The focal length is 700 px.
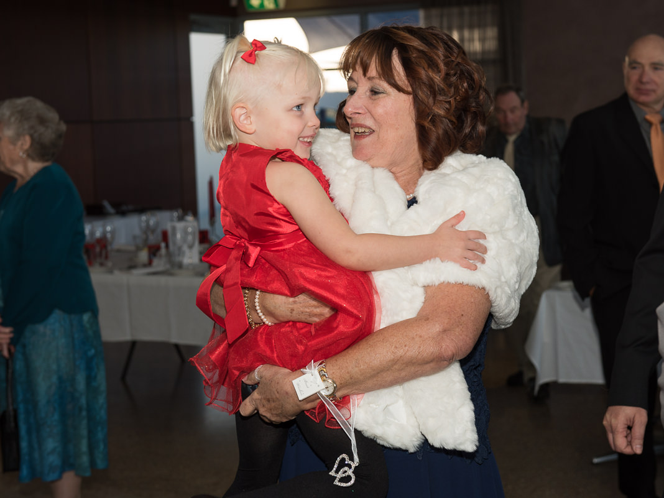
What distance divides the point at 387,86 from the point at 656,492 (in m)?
2.71

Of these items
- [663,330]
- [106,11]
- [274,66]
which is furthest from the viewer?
[106,11]

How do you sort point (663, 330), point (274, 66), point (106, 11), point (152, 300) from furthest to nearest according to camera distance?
point (106, 11)
point (152, 300)
point (274, 66)
point (663, 330)

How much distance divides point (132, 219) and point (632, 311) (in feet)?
18.3

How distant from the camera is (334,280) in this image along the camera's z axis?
147 cm

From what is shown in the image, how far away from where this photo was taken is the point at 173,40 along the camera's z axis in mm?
8791

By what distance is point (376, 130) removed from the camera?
165 cm

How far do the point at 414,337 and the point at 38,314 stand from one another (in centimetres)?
210

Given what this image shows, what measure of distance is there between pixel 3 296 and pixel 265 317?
1930 millimetres

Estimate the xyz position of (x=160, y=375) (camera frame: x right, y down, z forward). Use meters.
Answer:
(-1.35, 0.99, 5.51)

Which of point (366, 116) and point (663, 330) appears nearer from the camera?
point (663, 330)

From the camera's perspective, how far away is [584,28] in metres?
8.50

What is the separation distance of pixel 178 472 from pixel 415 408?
8.66ft

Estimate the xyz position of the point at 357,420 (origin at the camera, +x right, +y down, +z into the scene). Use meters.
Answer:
(0.05, 0.35, 1.42)

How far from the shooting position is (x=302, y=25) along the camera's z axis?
9.81 m

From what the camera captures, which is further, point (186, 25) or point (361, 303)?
point (186, 25)

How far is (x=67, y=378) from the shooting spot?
3076 mm

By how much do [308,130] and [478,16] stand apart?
801cm

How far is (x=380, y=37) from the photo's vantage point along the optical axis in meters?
1.63

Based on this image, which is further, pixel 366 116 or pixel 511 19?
pixel 511 19

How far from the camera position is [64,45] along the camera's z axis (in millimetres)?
7638

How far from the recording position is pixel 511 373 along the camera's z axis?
5283 mm

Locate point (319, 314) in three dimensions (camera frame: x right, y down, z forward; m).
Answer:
(-0.03, 0.14, 1.51)
